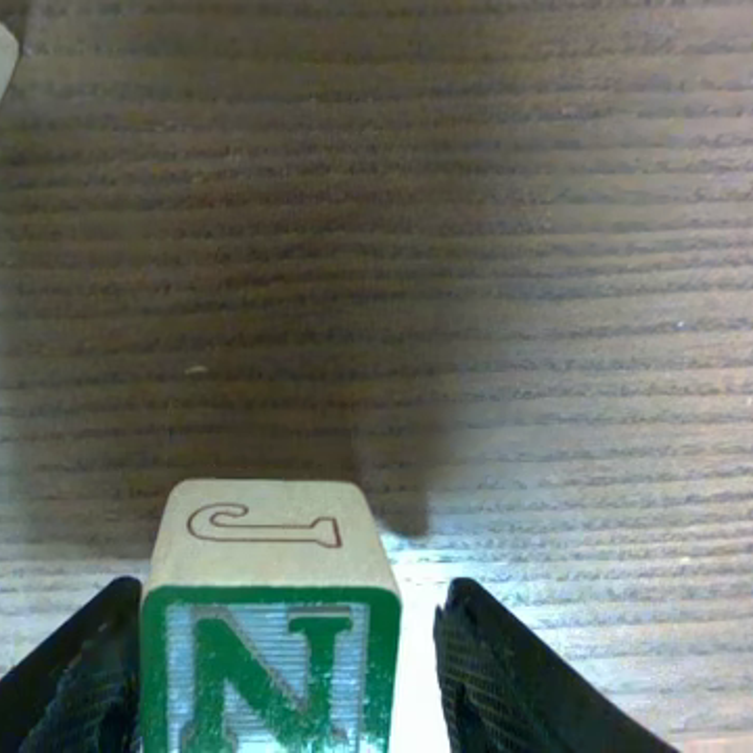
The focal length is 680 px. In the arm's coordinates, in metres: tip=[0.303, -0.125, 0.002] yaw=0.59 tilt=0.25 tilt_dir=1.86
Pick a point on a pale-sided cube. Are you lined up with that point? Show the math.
Pale-sided cube: at (270, 599)
Spot straight below the gripper: (281, 617)
Error right in the picture ≈ -0.002 m
Error up in the picture ≈ 0.012 m
Picture right, in the arm's axes = (cos(yaw), sin(yaw)) = (cos(0.59), sin(0.59)) = (0.831, 0.556)
Picture up, in the arm's axes = (-sin(yaw), cos(yaw)) = (-0.556, 0.831)
Move = error right × picture right + error up × picture up = -0.002 × (0.831, 0.556) + 0.012 × (-0.556, 0.831) = (-0.008, 0.009) m
Goal = tip + move = (0.303, -0.125) + (-0.008, 0.009) = (0.295, -0.116) m
Distance to move = √((-0.008)² + 0.009²) = 0.012 m
Lined up (within 0.02 m)? 0.012 < 0.02, so yes
